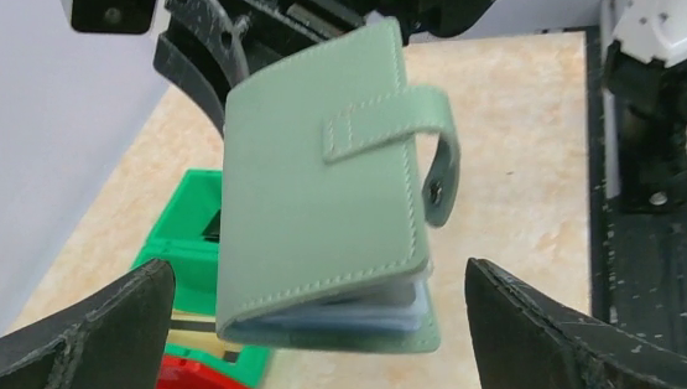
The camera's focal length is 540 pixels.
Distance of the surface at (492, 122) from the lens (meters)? 0.720
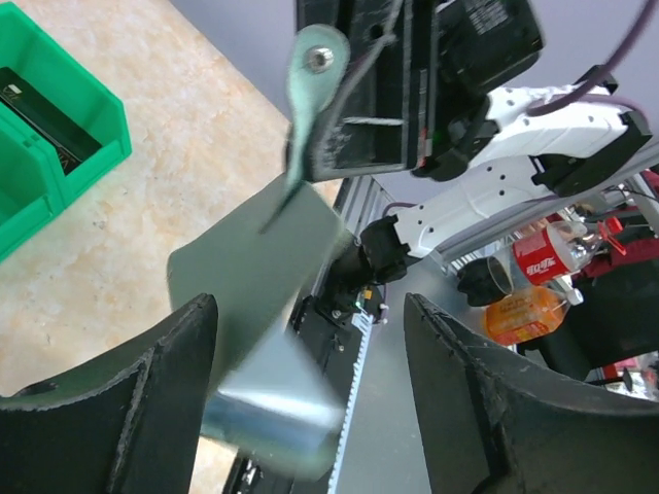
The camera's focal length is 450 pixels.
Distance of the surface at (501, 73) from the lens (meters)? 0.288
